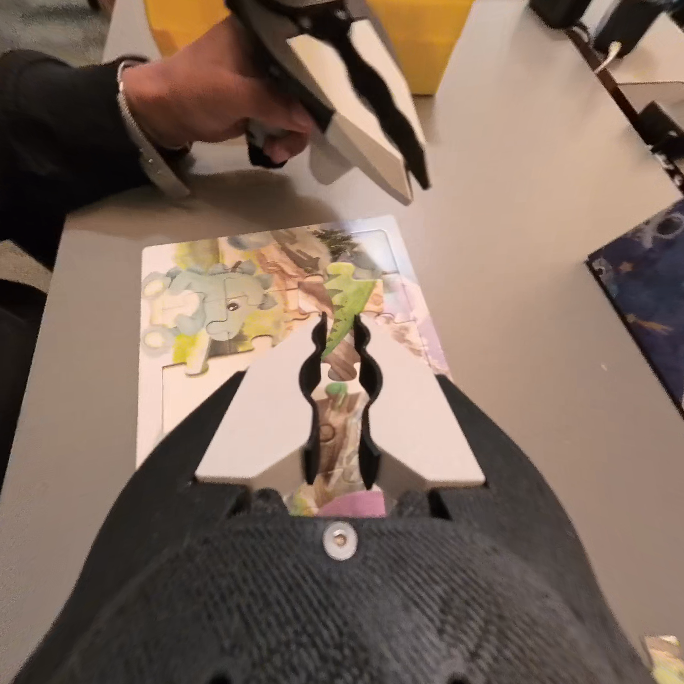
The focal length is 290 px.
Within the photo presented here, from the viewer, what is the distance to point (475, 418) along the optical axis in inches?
3.08

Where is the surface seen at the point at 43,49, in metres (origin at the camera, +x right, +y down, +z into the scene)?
(-1.507, -1.480, 1.451)

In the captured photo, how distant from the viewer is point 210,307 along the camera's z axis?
220 millimetres

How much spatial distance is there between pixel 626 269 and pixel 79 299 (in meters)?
0.426

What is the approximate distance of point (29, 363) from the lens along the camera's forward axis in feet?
0.662

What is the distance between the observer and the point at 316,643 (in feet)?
0.129

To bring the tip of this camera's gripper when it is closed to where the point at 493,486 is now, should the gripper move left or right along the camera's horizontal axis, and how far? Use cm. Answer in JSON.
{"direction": "right", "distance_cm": 3.3}

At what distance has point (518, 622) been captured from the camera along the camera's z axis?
4.1 centimetres

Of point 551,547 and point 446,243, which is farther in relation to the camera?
point 446,243

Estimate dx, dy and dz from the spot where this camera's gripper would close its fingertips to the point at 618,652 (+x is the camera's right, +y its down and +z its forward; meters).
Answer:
(0.040, 0.059, -0.111)

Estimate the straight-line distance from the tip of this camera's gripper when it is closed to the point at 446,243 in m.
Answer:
0.155

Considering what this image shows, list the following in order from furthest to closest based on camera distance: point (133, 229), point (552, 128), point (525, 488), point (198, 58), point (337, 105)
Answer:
point (552, 128) → point (133, 229) → point (198, 58) → point (337, 105) → point (525, 488)

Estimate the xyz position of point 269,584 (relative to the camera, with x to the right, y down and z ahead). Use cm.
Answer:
(-1.1, 3.8, 4.5)

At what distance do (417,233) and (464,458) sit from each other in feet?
0.748

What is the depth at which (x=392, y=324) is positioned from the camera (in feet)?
0.732

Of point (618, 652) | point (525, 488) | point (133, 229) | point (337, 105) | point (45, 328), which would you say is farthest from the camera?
point (133, 229)

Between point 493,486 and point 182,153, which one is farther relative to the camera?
point 182,153

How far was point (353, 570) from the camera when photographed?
46 millimetres

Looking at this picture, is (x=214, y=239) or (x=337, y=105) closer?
(x=337, y=105)

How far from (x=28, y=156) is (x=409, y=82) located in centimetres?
34.9

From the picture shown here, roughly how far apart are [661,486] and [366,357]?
23.7 centimetres

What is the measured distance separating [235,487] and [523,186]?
35.1 centimetres

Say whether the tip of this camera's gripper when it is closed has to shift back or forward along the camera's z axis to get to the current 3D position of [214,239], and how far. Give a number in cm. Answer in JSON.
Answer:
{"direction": "forward", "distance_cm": 9.0}

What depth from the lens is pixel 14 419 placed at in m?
0.187

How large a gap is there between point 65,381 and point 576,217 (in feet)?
1.447

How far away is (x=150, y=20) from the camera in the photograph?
0.249 meters

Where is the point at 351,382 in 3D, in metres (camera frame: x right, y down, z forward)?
(0.007, 0.029, 0.205)
